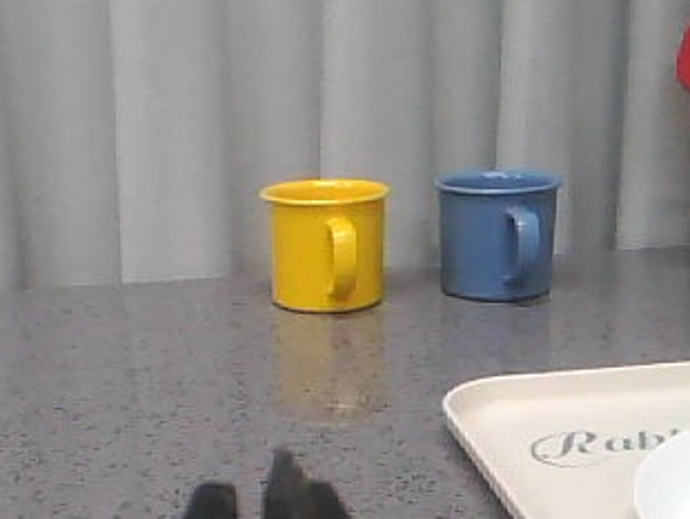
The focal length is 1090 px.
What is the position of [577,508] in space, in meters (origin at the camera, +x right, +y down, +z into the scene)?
(0.080, 0.086, 0.378)

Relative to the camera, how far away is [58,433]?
1.501ft

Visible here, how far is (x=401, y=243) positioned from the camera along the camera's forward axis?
75.7cm

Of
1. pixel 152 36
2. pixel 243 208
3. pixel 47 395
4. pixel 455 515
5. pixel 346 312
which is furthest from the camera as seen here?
pixel 243 208

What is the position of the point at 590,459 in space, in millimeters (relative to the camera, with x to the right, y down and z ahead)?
(93, 76, 418)

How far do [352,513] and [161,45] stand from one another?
0.402 m

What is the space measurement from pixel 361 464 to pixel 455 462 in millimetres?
36

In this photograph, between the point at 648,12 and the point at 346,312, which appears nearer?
the point at 346,312

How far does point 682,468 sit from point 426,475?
0.297ft

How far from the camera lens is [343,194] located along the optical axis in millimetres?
672

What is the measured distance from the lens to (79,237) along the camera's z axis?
2.352ft

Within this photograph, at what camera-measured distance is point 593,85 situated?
30.39 inches

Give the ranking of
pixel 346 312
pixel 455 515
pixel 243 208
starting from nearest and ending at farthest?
pixel 455 515, pixel 346 312, pixel 243 208

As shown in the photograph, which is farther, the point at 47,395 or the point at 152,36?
the point at 152,36

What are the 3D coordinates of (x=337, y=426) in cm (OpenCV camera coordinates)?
(-0.3, 7.1, 46.0)

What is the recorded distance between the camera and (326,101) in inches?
28.86

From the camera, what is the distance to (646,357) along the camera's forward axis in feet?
1.775

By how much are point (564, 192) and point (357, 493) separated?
0.429 m

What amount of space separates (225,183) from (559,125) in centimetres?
23.0

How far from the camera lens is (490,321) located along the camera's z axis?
0.607m

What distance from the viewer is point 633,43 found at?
2.503ft

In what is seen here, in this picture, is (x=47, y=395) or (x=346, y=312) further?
(x=346, y=312)

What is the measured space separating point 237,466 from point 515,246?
26.9 centimetres
